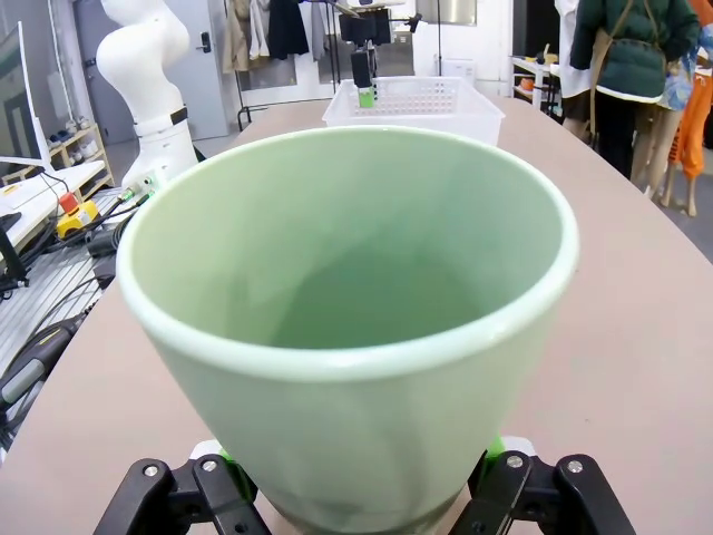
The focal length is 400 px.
### How far from the camera would you say the surface at x=352, y=271 is?
13 cm

### What's the 3D distance the surface at x=266, y=71 to the surface at x=562, y=49?
272 cm

### Who is nearer to the camera, the surface at x=517, y=33 or the surface at x=562, y=49?
the surface at x=562, y=49

### dist the surface at x=538, y=83 to the surface at x=560, y=149?
240 cm

### Quick one: the surface at x=266, y=71 nearer the lens than the surface at x=345, y=98? True or false?
false

### Where along the depth axis is the surface at x=560, y=149, counting from the camera?
54 cm

